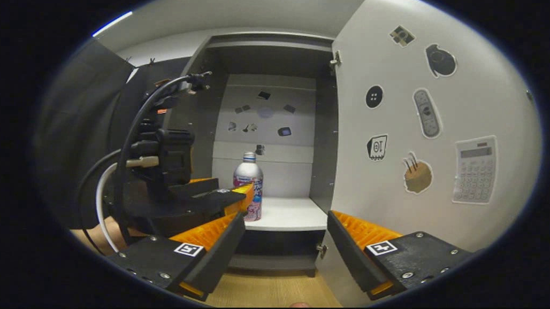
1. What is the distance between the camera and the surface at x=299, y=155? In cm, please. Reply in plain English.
The surface at x=299, y=155 sits about 60.9 cm away.
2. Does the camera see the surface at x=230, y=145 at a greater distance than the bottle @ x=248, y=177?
Yes
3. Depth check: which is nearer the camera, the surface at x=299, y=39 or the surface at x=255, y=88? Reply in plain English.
the surface at x=299, y=39
